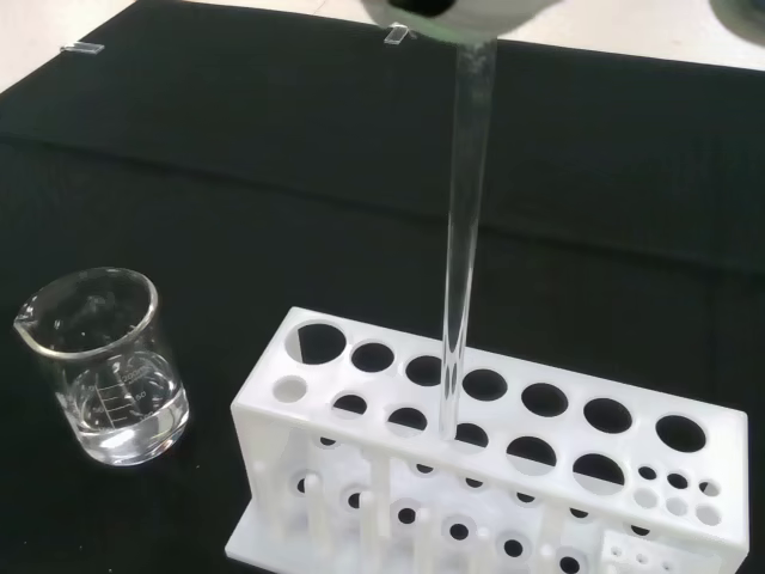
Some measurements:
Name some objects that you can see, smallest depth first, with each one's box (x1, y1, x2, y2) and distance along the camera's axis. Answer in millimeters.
1. white test tube rack: [226, 309, 748, 574]; 320 mm
2. glass beaker: [14, 268, 189, 465]; 425 mm

